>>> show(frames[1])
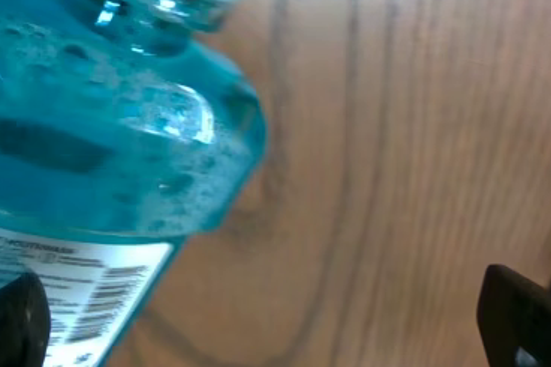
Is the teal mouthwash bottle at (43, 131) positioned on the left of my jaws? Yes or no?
yes
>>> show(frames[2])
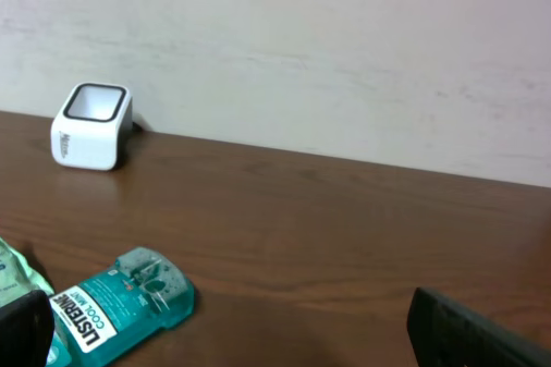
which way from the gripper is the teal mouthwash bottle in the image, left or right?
left
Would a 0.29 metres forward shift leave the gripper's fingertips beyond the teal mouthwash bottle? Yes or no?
yes
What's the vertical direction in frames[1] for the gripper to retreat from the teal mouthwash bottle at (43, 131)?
down
